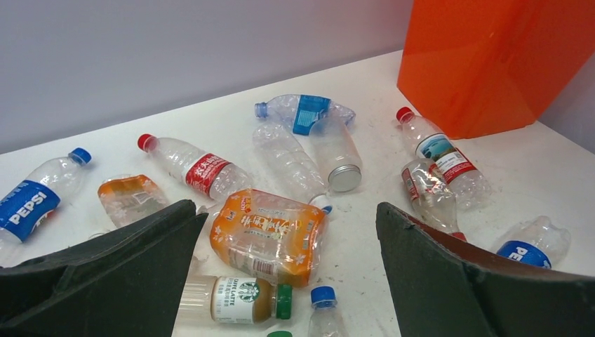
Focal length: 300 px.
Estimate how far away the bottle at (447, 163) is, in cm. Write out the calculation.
Real span: about 22.8 cm
Edges: (401, 109), (481, 203)
Apparent span = sqrt((481 - 401)^2 + (203 - 109)^2) = 123 px
Depth = focal length * real span / apparent span = 300 * 22.8 / 123 = 55.6 cm
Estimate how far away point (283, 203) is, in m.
0.42
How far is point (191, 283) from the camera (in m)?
0.37
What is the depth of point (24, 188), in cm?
44.8
